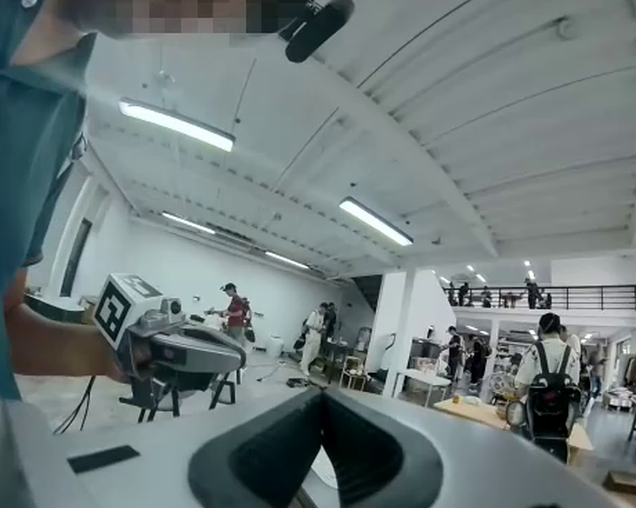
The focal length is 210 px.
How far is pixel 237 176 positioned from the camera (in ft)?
9.122

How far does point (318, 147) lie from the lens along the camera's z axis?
6.594 feet

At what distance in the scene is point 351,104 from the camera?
1.343 meters

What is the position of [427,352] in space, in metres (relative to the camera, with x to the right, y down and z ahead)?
(2.395, 2.078, 3.833)

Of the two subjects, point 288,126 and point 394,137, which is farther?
point 288,126

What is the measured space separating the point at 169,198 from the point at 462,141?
186.90 inches

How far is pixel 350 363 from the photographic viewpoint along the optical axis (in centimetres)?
394.0

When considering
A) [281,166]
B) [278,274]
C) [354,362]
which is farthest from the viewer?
[278,274]

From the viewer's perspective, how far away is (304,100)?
1.542 metres

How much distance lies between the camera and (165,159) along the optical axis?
2346 mm

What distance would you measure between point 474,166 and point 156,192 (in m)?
5.056

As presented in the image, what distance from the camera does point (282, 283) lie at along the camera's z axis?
5.368m

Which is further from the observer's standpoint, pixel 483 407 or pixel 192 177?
pixel 192 177

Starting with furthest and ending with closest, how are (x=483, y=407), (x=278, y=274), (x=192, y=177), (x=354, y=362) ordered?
1. (x=278, y=274)
2. (x=354, y=362)
3. (x=192, y=177)
4. (x=483, y=407)

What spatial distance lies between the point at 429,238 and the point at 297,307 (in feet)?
12.175

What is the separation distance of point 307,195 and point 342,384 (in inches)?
144.16

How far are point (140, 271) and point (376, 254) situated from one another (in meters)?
5.094

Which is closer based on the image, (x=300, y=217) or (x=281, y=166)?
(x=281, y=166)

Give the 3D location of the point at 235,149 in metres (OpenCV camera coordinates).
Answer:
(-0.940, -1.225, 2.274)

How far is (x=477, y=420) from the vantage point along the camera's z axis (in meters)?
1.102

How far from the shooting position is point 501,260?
2.444 m

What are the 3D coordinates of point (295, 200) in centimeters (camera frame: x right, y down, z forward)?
(-34.2, -80.5, 314.7)

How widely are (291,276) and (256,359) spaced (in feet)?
7.492
